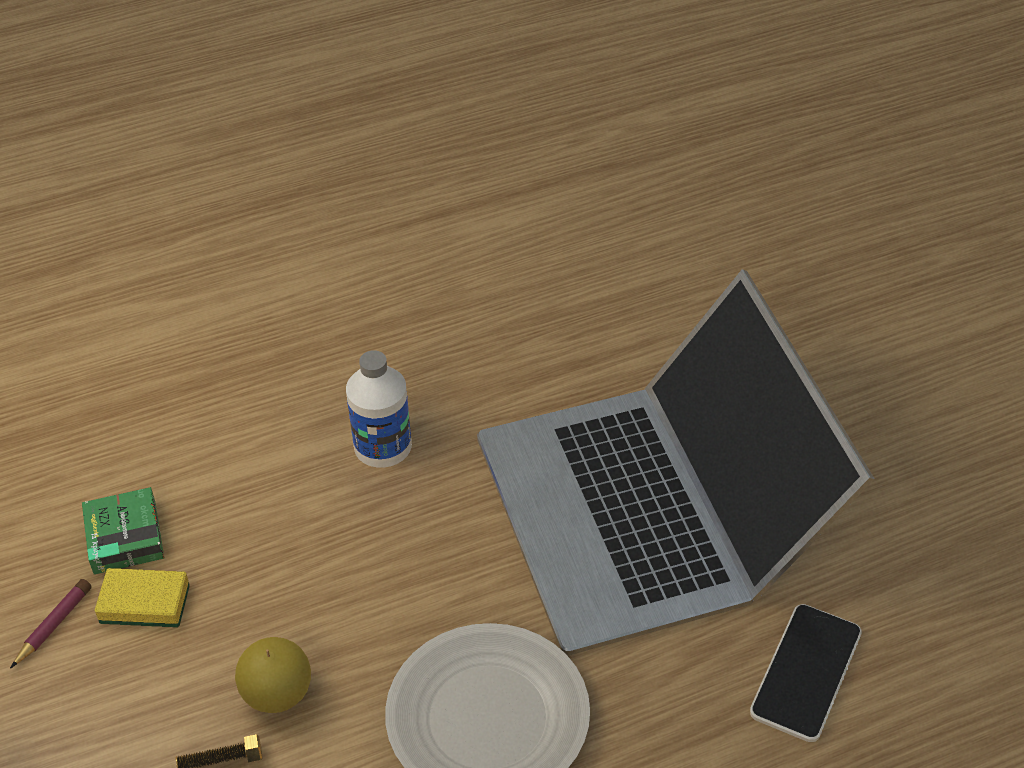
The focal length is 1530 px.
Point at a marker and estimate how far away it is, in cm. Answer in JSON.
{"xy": [53, 620], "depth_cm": 161.9}
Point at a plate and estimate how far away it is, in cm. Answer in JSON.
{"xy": [487, 702], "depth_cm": 155.5}
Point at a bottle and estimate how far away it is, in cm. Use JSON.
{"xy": [378, 412], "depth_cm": 170.2}
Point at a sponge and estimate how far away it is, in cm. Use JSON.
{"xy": [142, 597], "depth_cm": 162.3}
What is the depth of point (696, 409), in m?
1.753
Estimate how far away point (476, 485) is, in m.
1.752
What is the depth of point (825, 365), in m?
1.872
